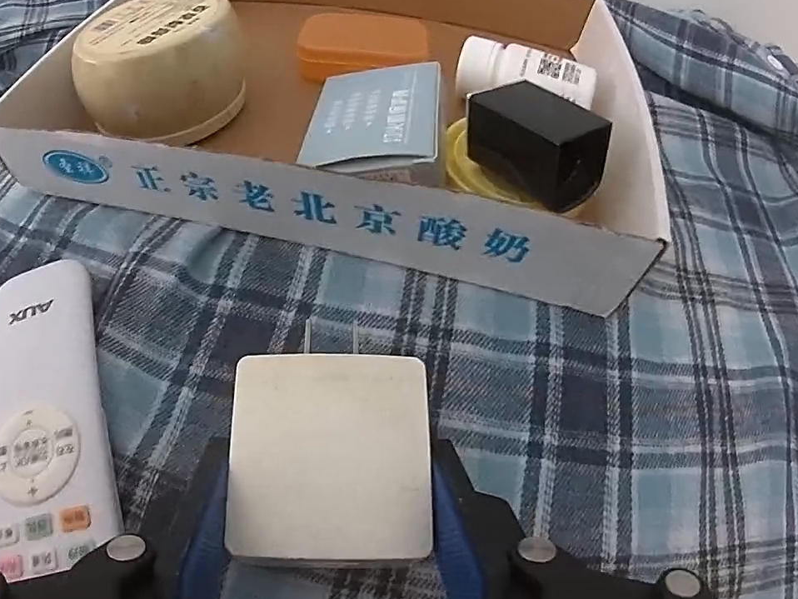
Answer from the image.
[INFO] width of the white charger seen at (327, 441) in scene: 4.5 cm
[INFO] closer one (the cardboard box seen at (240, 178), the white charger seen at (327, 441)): The white charger
